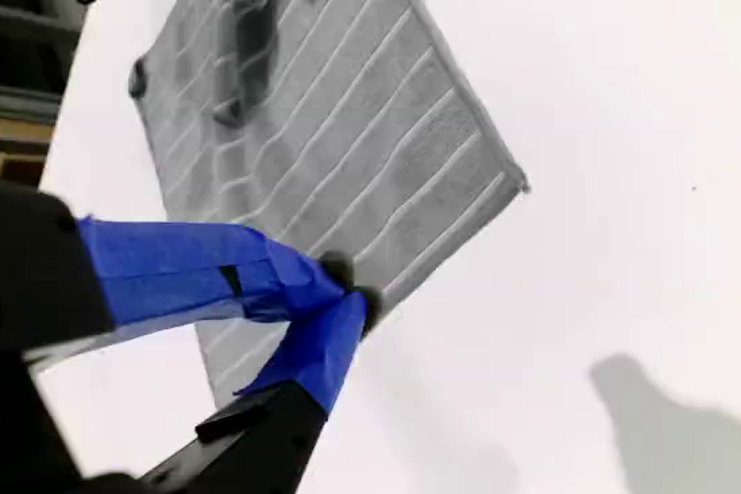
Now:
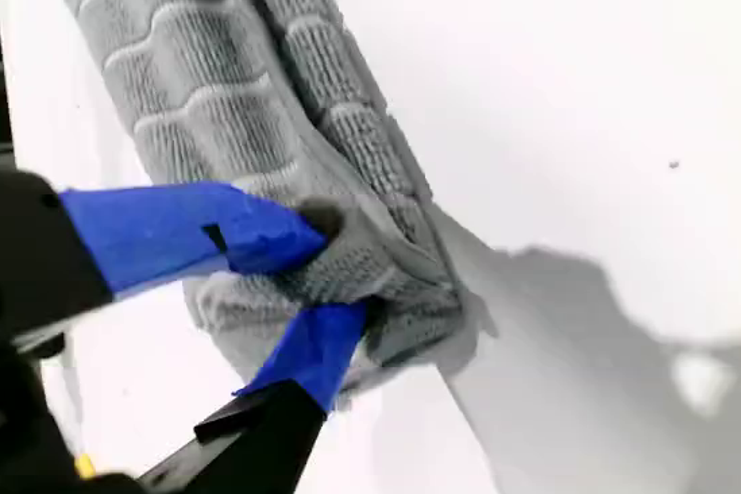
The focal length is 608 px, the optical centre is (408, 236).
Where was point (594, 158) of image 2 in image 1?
[400, 337]
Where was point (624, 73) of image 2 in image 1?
[413, 312]
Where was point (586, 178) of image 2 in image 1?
[396, 344]
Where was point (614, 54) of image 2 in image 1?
[412, 304]
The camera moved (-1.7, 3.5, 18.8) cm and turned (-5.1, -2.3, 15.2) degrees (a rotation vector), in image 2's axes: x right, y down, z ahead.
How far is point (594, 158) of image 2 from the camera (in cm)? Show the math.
Same point in image 1: (400, 337)
Lens distortion: small
Corrected for the turn = (400, 337) rotated by (5.1, 2.3, -15.2) degrees = (444, 278)
Disparity in x = 444 - 594 = -150 px
Pixels from centre = 444 - 408 = 36 px
Depth = (focal length × move right - pixels from centre × move ahead) / disparity = (608 × (-1.7) - 36 × 18.8) / (-150) = (-1033.6 - 676.8) / (-150) = -1710.4 / (-150) = 11.4 cm
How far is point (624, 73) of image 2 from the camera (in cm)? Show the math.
Same point in image 1: (413, 312)
Lens distortion: small
Corrected for the turn = (413, 312) rotated by (5.1, 2.3, -15.2) degrees = (450, 251)
Disparity in y = 251 - 73 = 178 px
Pixels from centre = 251 - 236 = 15 px
Depth = (focal length × move down - pixels from centre × move ahead) / disparity = (608 × 3.5 - 15 × 18.8) / 178 = (2128 - 282) / 178 = 1846 / 178 = 10.4 cm
